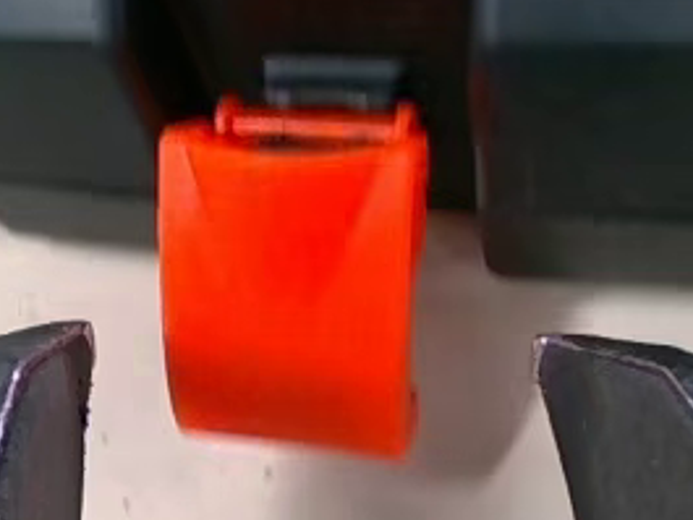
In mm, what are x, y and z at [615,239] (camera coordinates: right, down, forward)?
(32, -2, 126)

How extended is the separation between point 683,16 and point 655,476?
41 millimetres

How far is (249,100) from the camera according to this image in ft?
0.415

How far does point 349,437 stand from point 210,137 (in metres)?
0.036

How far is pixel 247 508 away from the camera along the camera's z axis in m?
0.132

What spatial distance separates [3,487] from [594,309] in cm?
9.0

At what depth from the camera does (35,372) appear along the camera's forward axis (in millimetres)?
89

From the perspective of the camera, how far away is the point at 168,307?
11.2cm

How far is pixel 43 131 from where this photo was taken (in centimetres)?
12.6

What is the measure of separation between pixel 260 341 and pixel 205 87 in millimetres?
35

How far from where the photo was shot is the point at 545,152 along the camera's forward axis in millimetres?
113

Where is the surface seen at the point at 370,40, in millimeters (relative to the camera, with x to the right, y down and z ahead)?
(2, -24, 116)

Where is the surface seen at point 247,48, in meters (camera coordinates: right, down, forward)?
(-0.012, -0.024, 0.120)

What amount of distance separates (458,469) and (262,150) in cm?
4.8

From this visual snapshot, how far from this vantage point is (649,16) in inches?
3.84

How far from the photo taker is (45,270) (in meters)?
0.163

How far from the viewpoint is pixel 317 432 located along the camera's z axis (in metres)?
0.112

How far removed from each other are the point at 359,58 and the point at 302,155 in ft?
0.050
